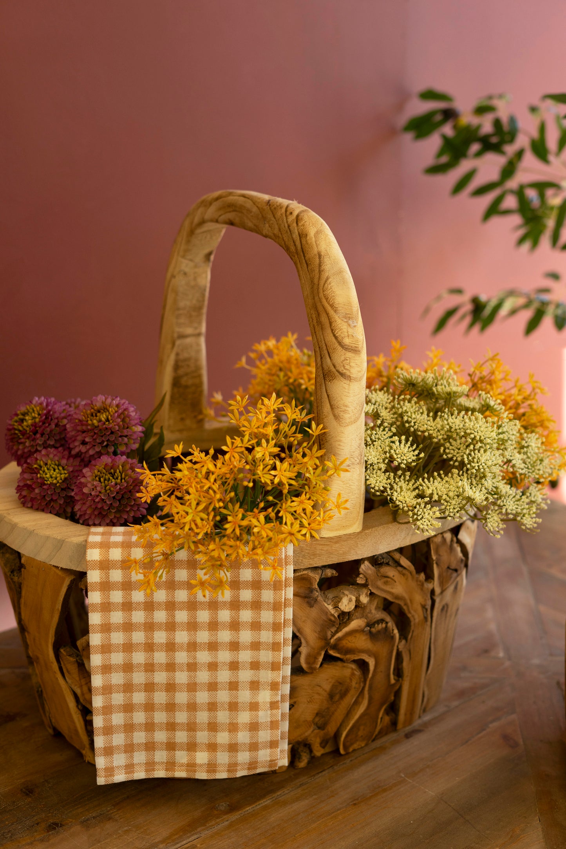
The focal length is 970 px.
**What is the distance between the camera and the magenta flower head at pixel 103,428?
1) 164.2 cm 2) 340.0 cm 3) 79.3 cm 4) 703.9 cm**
3

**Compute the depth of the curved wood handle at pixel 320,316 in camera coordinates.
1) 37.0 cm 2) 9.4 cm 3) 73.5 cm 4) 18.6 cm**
3

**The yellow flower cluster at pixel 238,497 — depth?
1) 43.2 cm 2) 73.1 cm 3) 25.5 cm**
2

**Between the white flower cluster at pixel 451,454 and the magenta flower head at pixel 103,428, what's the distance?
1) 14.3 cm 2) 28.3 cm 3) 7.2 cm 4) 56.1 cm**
2

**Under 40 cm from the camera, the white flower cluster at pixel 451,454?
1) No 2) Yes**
1

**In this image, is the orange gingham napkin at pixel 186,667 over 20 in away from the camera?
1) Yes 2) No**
1

